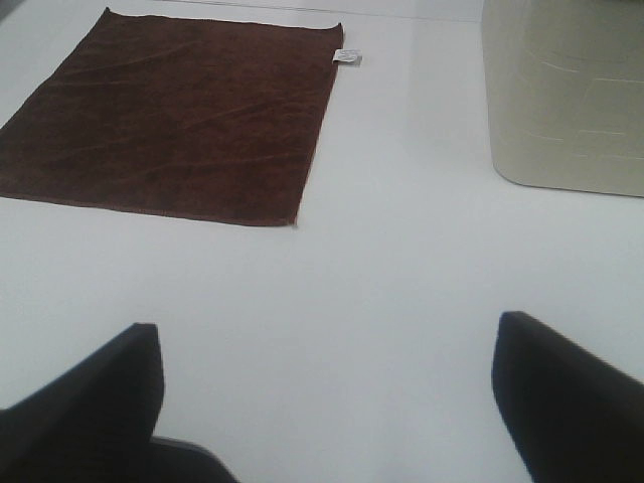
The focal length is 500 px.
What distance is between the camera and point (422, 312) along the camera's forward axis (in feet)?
1.268

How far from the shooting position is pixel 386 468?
31.6 cm

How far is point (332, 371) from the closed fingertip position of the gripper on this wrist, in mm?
247

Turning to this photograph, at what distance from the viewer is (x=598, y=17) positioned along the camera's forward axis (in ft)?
1.144

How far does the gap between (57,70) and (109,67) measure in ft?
0.188

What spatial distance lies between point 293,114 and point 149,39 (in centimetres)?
23.2

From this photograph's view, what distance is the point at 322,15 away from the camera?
2.182 feet

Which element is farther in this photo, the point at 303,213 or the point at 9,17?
the point at 9,17

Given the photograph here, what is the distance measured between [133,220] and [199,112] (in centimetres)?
15.3

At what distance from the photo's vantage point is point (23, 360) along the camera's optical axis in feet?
1.191

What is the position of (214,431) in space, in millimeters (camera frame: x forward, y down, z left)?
(331, 135, 70)

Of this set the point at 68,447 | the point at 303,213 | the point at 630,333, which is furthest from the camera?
the point at 303,213

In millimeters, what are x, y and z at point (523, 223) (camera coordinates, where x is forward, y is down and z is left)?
(443, 0, -176)

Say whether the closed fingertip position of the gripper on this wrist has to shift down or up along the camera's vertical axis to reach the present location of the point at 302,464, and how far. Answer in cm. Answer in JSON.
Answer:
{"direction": "down", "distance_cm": 11.9}

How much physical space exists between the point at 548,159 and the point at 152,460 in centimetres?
38.9

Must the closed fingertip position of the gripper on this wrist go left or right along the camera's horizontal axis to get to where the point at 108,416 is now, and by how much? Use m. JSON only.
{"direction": "left", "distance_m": 0.039}

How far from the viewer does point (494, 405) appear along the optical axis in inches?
13.39

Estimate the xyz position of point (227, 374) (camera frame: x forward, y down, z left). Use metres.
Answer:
(0.355, 0.106, 0.066)

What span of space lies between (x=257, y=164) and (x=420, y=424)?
10.89 inches

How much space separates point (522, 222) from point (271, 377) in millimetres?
255

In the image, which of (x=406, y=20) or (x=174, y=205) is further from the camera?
(x=406, y=20)

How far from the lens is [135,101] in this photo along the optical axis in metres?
0.549

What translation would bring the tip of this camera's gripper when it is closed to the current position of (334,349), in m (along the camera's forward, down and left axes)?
(0.246, 0.060, -0.009)

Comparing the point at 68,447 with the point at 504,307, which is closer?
the point at 68,447

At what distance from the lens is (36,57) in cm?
60.0

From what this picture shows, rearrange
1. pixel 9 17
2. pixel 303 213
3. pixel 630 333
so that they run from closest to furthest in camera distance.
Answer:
pixel 630 333
pixel 303 213
pixel 9 17

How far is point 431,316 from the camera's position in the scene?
38.5cm
